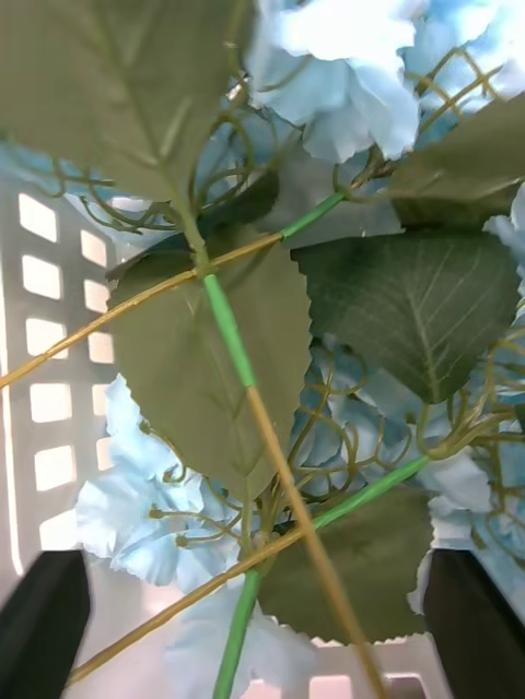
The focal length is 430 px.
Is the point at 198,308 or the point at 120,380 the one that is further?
the point at 120,380

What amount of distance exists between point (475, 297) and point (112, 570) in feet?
0.594

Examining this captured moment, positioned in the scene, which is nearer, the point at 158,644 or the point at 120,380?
the point at 158,644

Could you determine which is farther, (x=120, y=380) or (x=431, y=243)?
(x=120, y=380)

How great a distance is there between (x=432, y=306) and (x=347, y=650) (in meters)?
0.138

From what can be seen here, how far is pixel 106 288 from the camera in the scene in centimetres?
21.8

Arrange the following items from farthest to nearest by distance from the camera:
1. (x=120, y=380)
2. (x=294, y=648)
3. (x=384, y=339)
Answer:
(x=120, y=380)
(x=294, y=648)
(x=384, y=339)

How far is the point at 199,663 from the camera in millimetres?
157

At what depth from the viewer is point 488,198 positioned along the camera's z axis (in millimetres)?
158

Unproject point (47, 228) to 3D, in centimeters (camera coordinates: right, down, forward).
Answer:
(-9.1, -5.2, 18.2)

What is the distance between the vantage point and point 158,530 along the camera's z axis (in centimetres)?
18.6

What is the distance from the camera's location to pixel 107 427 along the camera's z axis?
20.2 centimetres

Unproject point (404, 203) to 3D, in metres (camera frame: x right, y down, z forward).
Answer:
(0.057, -0.058, 0.168)

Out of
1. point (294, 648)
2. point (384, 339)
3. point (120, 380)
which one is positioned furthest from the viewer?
point (120, 380)

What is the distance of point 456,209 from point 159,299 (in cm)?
11.8

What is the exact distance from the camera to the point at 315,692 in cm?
14.9

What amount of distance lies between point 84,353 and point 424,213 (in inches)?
6.18

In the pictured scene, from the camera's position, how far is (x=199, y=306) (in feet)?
0.484

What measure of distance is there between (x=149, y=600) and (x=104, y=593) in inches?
1.13

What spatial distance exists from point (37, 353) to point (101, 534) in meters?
0.077

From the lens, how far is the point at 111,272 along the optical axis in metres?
0.215

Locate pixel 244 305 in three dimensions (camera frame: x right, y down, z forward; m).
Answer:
(-0.005, -0.015, 0.144)

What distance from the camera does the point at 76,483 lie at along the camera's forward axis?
0.572ft
